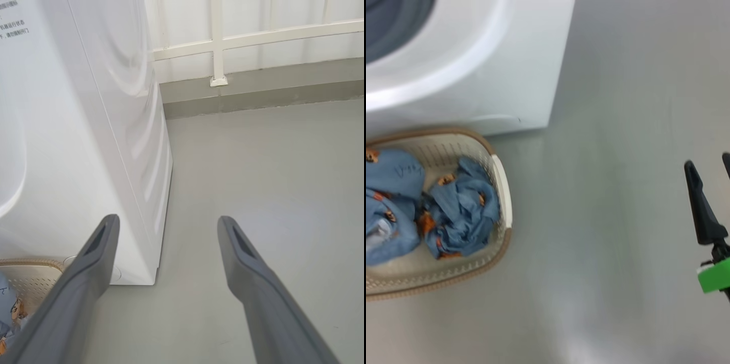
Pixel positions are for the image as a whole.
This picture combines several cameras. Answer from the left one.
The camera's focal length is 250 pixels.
Relative to the camera, the white railing located at (292, 30) sits at a depth of 36.4 inches.
The distance from the white railing located at (292, 30) to the surface at (253, 275) is 42.7 inches.
The picture puts the surface at (363, 45) at a depth of 41.1 inches.
The depth of the surface at (343, 110) minus the depth of the surface at (330, 257) comes out to 15.8 inches.
The picture puts the surface at (335, 20) at a depth of 36.3 inches.
Seen from the camera, the surface at (355, 186) lies at a depth of 24.4 inches.
Looking at the surface at (120, 308) and the surface at (253, 275), the one further back is the surface at (120, 308).
As the crow flies, the surface at (120, 308) to the surface at (330, 257) is 15.9 inches.
